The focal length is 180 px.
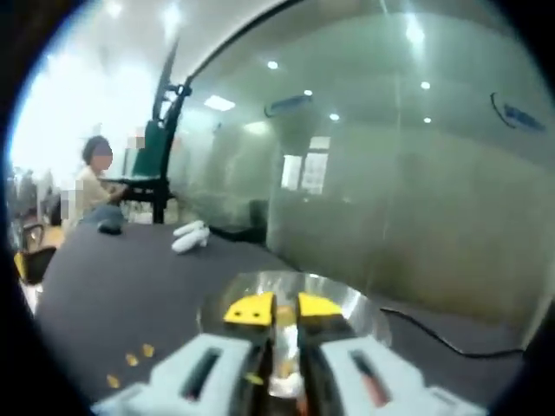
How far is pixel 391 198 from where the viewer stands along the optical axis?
0.392 meters

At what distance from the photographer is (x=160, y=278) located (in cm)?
29.0

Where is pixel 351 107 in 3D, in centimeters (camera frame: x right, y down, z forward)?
(18.9, -29.9, 44.8)

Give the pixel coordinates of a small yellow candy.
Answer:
[284, 316]

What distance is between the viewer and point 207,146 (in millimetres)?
1103

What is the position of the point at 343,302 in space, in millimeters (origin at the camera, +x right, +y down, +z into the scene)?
(76, 122, 212)

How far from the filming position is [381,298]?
346 mm

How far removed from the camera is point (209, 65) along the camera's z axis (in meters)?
1.410

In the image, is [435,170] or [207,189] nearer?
[435,170]

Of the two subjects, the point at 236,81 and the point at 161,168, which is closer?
the point at 161,168

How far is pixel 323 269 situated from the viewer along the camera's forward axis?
0.524 metres

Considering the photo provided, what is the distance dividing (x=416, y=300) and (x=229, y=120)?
1150 millimetres

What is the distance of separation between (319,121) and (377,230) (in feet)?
1.215

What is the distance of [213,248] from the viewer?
0.524 m

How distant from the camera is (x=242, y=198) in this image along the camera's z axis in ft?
2.628

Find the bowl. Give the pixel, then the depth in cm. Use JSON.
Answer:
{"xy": [347, 299], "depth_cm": 21.3}

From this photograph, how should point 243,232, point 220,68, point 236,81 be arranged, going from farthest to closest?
point 220,68 > point 236,81 > point 243,232

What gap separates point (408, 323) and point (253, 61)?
1314 mm

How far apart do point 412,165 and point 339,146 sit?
214 millimetres
